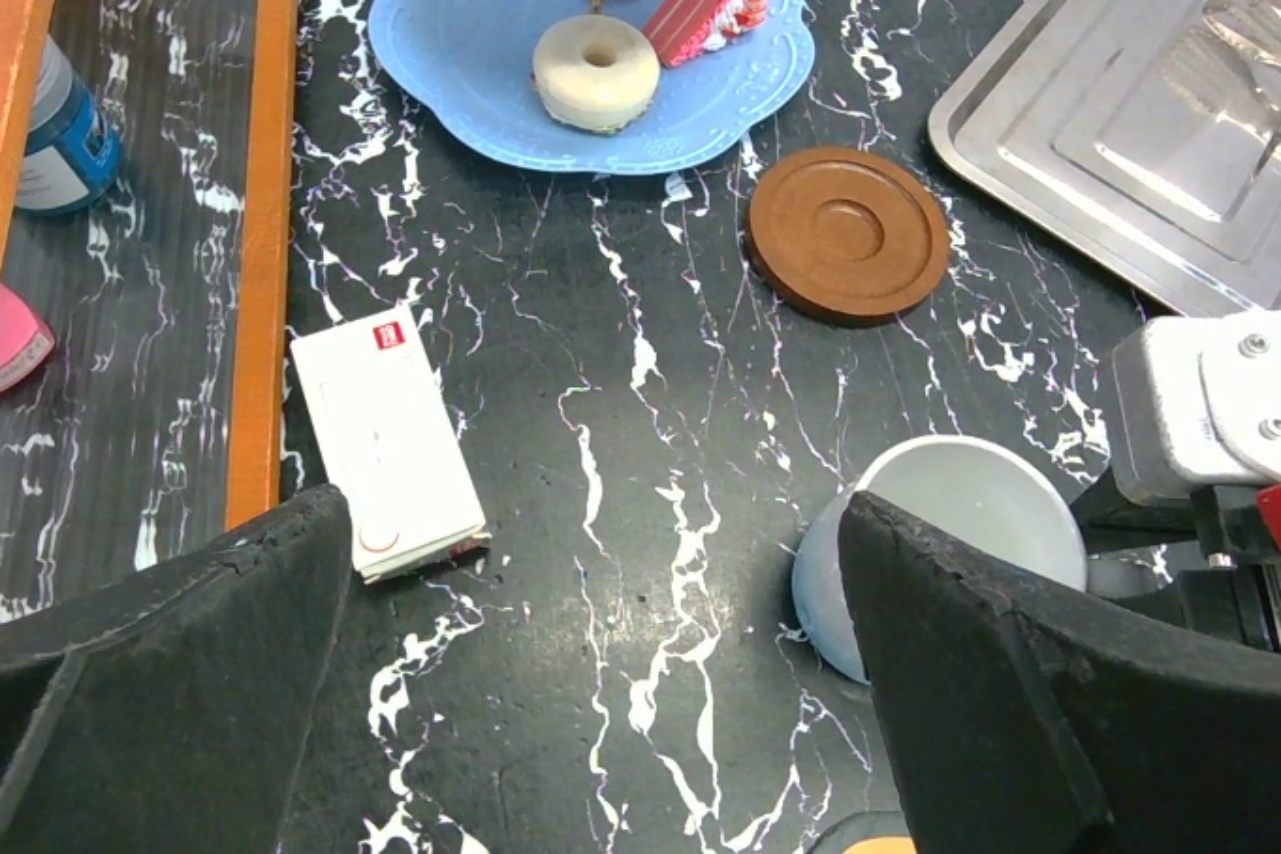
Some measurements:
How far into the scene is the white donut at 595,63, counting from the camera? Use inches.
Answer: 17.6 inches.
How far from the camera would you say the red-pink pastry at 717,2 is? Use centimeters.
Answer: 46.2 centimeters.
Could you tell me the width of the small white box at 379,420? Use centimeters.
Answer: 5.5 centimeters.
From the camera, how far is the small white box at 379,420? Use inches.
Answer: 13.7 inches.
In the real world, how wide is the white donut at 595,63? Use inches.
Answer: 2.7 inches.
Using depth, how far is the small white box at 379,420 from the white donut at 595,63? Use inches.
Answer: 9.4 inches.
